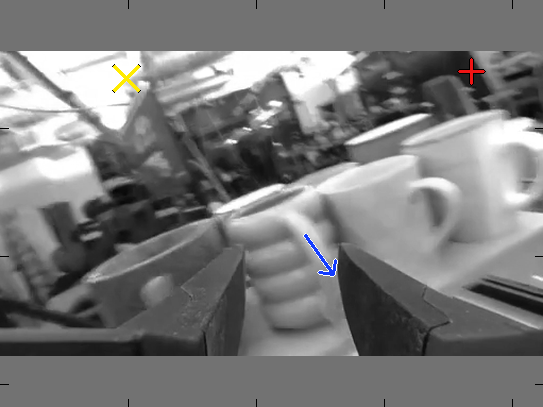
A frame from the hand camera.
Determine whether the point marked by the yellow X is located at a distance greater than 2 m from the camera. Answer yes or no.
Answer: yes
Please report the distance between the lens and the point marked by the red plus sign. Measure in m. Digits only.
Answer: 3.61
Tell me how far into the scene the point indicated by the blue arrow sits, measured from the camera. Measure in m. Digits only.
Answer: 0.23
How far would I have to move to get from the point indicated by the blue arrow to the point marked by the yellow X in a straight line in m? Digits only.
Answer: 4.49
